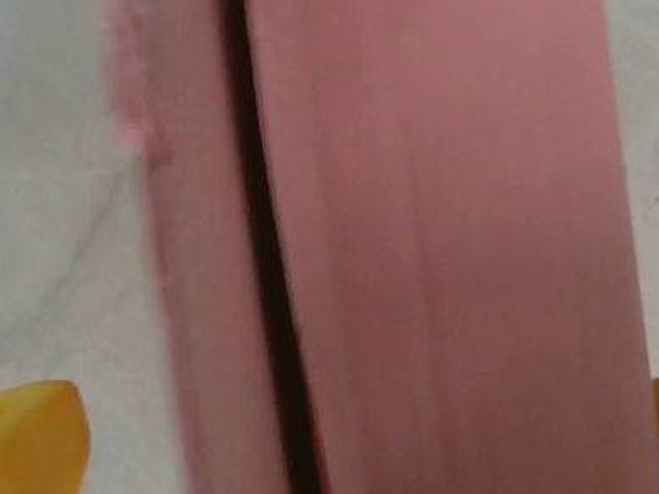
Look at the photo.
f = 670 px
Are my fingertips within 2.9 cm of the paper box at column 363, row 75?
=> nope
